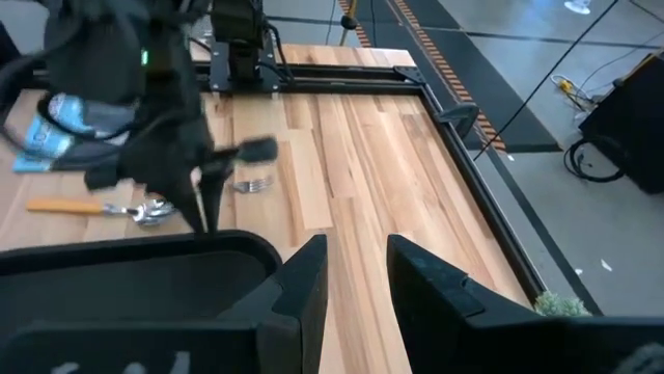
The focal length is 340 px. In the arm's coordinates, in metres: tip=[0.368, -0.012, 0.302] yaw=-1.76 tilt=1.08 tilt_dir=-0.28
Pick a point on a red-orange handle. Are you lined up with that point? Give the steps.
Red-orange handle: at (249, 186)
Spot straight below the gripper: below the image
Error right in the image ≈ -0.086 m
Error up in the image ≈ 0.278 m
Image right, in the arm's axes = (cos(yaw), sin(yaw)) = (cos(-1.76), sin(-1.76)) = (-0.188, -0.982)
Image up, in the arm's axes = (-sin(yaw), cos(yaw)) = (0.982, -0.188)
Move = error right × image right + error up × image up = -0.086 × (-0.188, -0.982) + 0.278 × (0.982, -0.188) = (0.289, 0.032) m
Target = tip + move = (0.368, -0.012) + (0.289, 0.032) = (0.657, 0.020) m
Length of the move = √(0.289² + 0.032²) = 0.291 m
Lined up (within 0.02 m)? 0.291 ≥ 0.02, so no
